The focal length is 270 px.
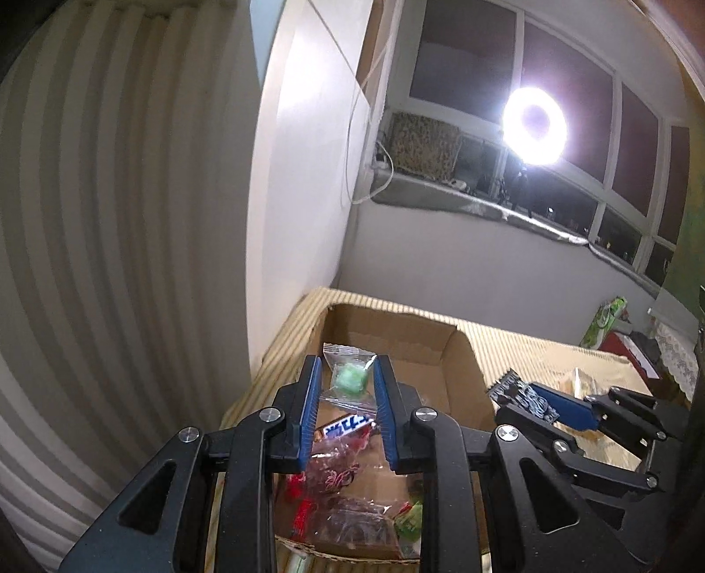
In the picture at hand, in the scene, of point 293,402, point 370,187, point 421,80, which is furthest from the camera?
point 421,80

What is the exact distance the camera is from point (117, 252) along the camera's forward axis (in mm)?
185

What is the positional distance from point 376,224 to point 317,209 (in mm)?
419

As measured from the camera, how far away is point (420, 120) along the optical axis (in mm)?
1184

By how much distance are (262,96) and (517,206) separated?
3.146ft

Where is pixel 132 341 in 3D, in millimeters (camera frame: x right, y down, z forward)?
(-235, 52, 225)

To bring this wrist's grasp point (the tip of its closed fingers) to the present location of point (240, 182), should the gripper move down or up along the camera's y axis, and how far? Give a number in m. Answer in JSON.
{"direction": "up", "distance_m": 0.111}

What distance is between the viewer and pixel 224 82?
0.13 meters

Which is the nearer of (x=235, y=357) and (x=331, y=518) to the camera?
(x=331, y=518)

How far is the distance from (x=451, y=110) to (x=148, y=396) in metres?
1.65

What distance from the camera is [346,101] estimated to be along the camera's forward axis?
1.217ft

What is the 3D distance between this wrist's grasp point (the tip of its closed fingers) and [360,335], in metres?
0.20

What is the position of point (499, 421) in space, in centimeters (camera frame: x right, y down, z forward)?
(8.5, 7.2, 12.2)

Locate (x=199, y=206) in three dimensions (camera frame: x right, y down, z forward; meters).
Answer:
(-0.115, -0.068, 0.182)

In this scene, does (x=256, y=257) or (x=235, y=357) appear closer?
(x=256, y=257)

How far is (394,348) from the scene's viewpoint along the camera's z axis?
0.33m

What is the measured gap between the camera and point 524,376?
33.2 cm

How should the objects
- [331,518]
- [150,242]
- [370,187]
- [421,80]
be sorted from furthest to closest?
[421,80] → [370,187] → [150,242] → [331,518]

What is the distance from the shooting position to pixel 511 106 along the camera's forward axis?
0.60 metres

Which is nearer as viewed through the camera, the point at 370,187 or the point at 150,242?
the point at 150,242

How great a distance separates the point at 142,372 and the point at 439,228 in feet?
2.61

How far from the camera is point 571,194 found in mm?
1207

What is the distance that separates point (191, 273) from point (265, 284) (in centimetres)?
7.4

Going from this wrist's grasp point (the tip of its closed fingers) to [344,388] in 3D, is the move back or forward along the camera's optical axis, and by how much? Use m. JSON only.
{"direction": "back", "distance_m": 0.019}

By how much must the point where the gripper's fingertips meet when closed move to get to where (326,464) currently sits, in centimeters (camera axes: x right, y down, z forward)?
(-1.3, 7.7, 2.1)

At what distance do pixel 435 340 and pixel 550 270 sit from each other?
752 millimetres

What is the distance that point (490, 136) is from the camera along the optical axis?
1.17m
